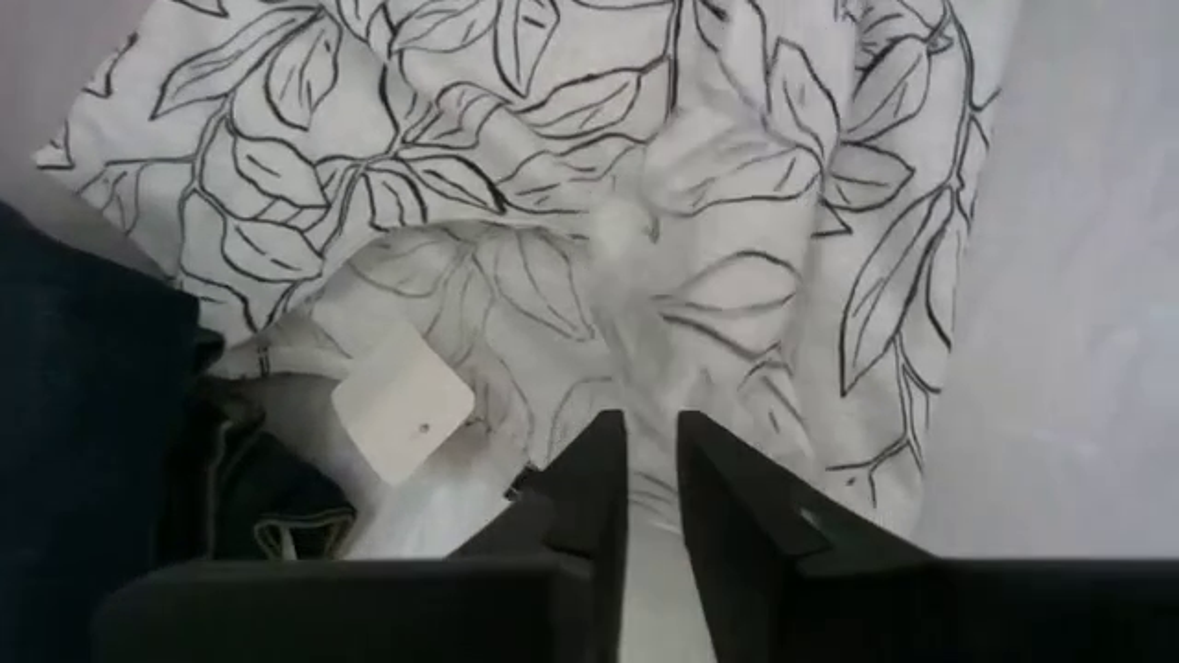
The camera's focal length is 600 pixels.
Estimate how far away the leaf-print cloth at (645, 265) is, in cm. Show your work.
True size: about 26.6 cm
Opposite edges: (161, 265), (958, 265)
Size in pixels = 958 - 161 = 797 px
Depth = focal length * true size / size in pixels = 600 * 26.6 / 797 = 20.0 cm
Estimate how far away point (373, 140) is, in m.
0.212
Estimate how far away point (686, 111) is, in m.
0.201
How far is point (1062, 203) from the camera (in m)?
0.188
